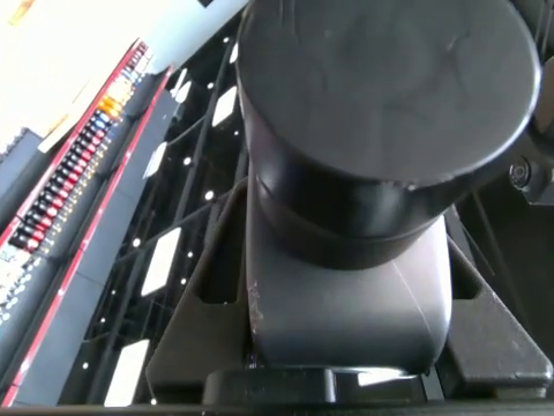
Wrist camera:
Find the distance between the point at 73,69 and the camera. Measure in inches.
37.3
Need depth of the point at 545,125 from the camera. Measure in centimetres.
22.5
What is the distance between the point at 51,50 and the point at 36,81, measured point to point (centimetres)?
16.5
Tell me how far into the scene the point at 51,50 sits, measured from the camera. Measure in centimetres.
91.8
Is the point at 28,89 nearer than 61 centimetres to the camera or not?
No
